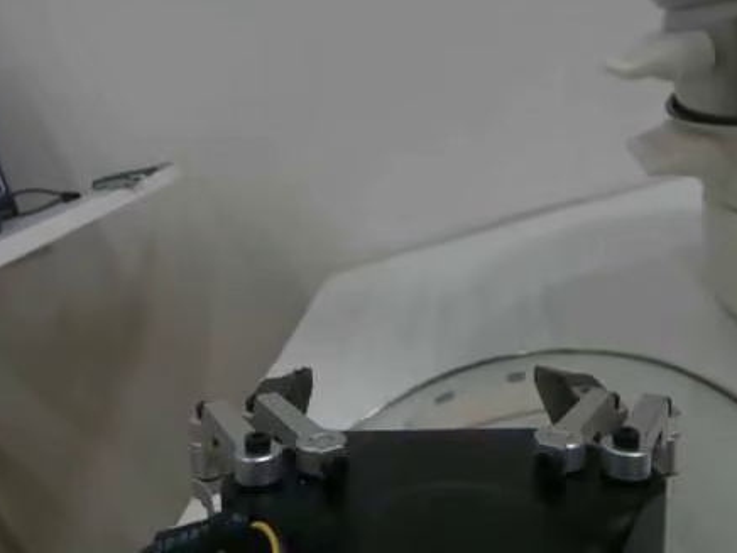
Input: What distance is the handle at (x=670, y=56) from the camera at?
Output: The camera is separated from the handle at (x=670, y=56) by 29.8 cm.
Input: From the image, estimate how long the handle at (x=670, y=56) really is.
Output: The span of the handle at (x=670, y=56) along its longest direction is 6.1 cm.
